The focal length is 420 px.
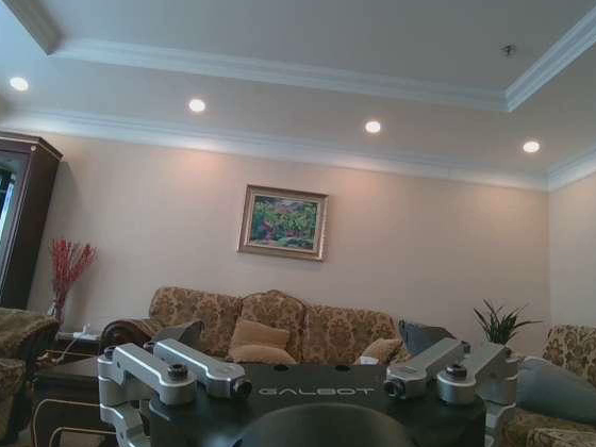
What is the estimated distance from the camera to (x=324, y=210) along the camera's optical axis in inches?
153.58

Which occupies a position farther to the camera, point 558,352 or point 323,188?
point 323,188

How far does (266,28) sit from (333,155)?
1584 mm

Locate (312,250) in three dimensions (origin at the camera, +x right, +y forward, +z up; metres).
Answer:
(0.127, 3.820, -0.249)

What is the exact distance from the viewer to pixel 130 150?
388.9 cm

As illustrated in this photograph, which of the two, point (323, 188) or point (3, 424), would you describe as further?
point (323, 188)

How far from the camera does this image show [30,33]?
2.73 meters

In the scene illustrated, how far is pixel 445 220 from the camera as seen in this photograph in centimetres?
402.5

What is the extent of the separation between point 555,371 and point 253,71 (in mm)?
2641

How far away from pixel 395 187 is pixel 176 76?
2.21 metres

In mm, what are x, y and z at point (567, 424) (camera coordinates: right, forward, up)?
(1255, 1953, -936)

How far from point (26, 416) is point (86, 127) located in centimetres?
269.4

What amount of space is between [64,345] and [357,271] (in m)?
2.42

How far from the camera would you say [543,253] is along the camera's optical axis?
4054 millimetres

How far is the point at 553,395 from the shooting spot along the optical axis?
6.753 ft

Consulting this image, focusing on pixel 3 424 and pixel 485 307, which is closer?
pixel 3 424

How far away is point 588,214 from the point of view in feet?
11.99

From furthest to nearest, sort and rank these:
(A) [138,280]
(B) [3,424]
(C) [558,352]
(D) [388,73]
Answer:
(A) [138,280] → (D) [388,73] → (C) [558,352] → (B) [3,424]

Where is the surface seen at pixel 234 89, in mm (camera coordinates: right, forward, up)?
(-497, 3252, 1043)

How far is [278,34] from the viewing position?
2760mm

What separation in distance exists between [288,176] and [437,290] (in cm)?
174.0

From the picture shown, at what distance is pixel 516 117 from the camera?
10.749ft

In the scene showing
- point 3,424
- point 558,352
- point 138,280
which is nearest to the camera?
point 3,424
